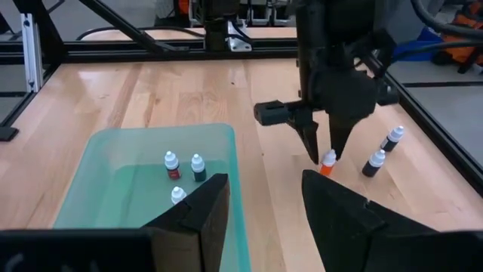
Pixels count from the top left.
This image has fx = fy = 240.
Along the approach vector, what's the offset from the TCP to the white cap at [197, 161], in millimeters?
195 millimeters forward.
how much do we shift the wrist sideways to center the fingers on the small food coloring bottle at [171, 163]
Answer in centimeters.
Just about 10.7 centimeters to the left.
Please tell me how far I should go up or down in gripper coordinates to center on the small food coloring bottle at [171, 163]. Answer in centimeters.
Shift 9.2 centimeters down.
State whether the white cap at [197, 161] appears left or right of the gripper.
Left!
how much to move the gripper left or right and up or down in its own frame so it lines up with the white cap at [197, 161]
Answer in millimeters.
It's 72 millimeters to the left and 89 millimeters down.
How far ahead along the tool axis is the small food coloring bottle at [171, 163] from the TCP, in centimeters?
I'd say 19.5 centimeters.
